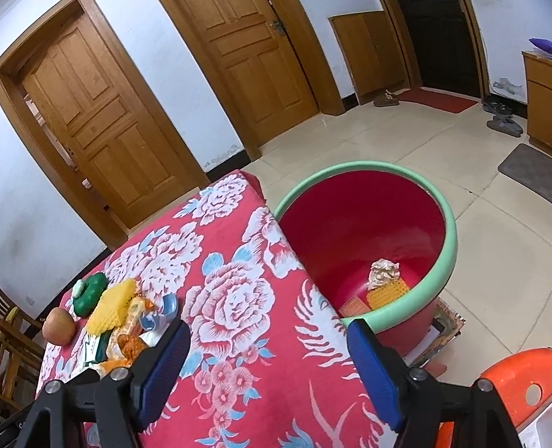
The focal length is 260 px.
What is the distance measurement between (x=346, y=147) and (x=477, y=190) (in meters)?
0.90

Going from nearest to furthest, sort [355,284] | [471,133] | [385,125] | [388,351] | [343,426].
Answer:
[388,351] → [343,426] → [355,284] → [471,133] → [385,125]

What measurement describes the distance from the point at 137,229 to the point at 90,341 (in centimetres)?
197.2

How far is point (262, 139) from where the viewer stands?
2167 mm

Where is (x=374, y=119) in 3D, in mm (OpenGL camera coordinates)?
(763, 834, -1788)

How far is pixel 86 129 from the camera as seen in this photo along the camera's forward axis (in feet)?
5.03

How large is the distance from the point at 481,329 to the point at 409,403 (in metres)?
0.76

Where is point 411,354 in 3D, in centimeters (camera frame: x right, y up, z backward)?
(23.5, -21.4, -35.0)

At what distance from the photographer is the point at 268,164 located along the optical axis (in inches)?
72.42

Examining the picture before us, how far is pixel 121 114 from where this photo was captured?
1581 mm

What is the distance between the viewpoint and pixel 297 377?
16.3 centimetres

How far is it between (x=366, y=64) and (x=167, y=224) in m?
2.34

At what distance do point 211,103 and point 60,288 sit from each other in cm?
202.7

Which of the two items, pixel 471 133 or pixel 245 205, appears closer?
pixel 245 205

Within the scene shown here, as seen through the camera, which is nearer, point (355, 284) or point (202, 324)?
point (202, 324)

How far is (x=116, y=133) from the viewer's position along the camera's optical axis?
64.81 inches

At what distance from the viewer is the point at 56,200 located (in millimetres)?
1383

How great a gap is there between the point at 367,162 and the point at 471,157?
1.21 m

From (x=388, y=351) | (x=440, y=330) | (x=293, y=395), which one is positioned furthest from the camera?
(x=440, y=330)

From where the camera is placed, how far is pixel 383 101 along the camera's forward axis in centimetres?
191.3

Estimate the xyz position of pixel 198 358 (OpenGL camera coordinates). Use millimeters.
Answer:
(-72, -124, -206)

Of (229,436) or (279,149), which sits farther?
(279,149)

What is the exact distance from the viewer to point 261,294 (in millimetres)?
239
